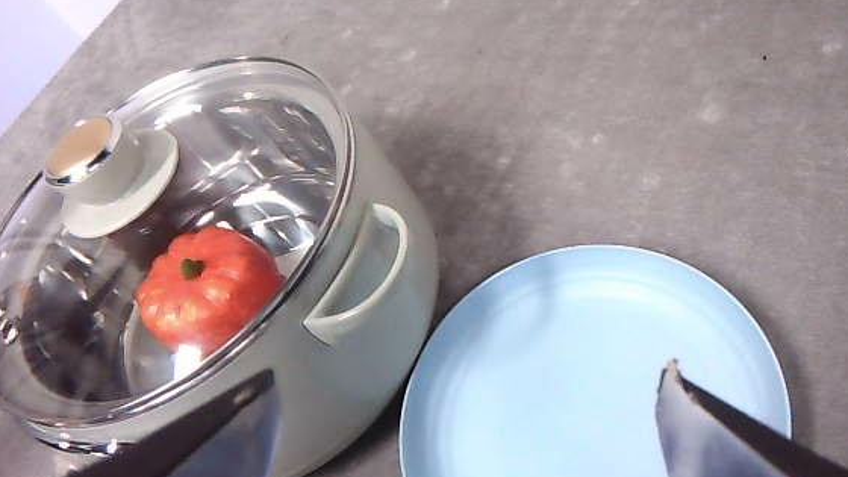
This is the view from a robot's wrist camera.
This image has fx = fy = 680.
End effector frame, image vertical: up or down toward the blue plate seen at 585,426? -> down
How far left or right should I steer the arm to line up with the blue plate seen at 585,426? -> right by 6.3 centimeters
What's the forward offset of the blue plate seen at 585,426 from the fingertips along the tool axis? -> approximately 19.4 centimeters
